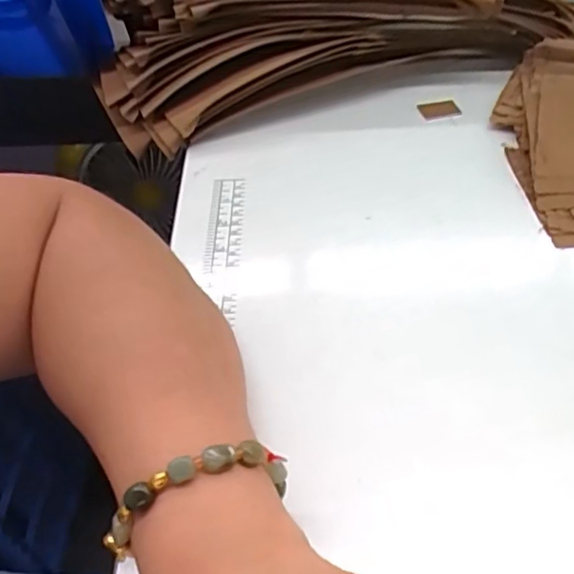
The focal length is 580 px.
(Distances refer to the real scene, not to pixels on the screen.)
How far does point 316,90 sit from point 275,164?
0.074 m

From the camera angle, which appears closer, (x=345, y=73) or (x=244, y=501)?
(x=244, y=501)

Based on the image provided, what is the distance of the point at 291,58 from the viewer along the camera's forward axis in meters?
0.478

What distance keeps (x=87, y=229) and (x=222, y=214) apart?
0.426 ft

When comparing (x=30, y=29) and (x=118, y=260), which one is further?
(x=30, y=29)

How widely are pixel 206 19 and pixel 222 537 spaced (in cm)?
40.5

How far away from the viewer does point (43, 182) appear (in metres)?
0.313

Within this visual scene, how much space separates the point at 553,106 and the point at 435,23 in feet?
0.437

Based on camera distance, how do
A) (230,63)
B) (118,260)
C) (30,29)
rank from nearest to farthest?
(118,260) → (230,63) → (30,29)

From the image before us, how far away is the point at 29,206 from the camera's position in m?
0.298

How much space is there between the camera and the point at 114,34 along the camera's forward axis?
670 millimetres

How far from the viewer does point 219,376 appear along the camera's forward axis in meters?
0.260

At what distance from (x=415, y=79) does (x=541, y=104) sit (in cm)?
12.1

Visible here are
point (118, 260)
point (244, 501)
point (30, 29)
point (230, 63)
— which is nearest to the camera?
point (244, 501)

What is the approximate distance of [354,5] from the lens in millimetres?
486

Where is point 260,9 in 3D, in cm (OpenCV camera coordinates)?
(-1.8, -21.0, 47.6)

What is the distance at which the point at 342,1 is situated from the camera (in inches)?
19.11

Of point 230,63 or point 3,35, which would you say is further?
point 3,35

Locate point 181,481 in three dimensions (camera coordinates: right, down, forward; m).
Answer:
(-0.038, 0.072, 0.210)

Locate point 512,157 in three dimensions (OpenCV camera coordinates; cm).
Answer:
(17.0, -9.6, 43.7)

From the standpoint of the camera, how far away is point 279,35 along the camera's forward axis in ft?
1.572

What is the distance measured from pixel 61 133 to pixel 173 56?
0.571 ft

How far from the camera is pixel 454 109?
49.4 cm
